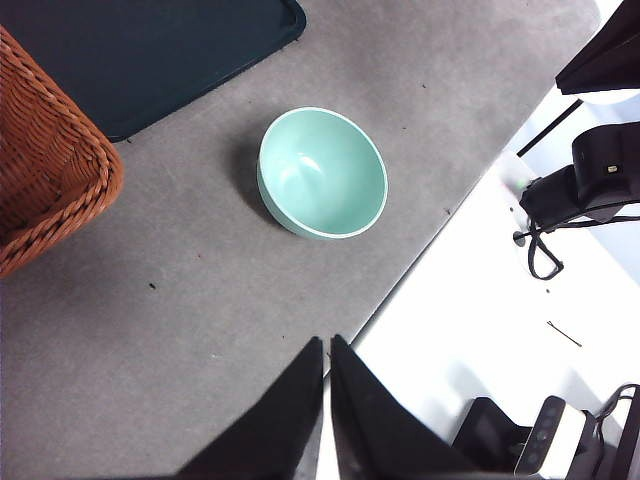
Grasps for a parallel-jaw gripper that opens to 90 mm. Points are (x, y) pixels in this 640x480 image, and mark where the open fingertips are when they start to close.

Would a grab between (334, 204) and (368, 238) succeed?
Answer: Yes

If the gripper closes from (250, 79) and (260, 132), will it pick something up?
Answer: No

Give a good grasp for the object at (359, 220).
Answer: [[327, 193], [386, 233]]

